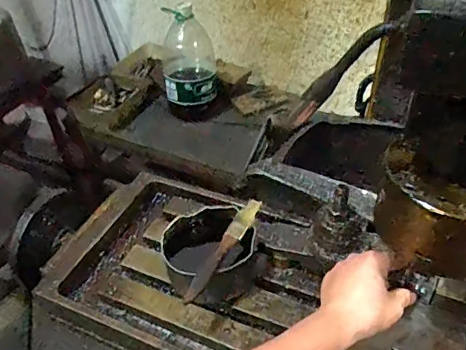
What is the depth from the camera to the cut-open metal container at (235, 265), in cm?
53.7
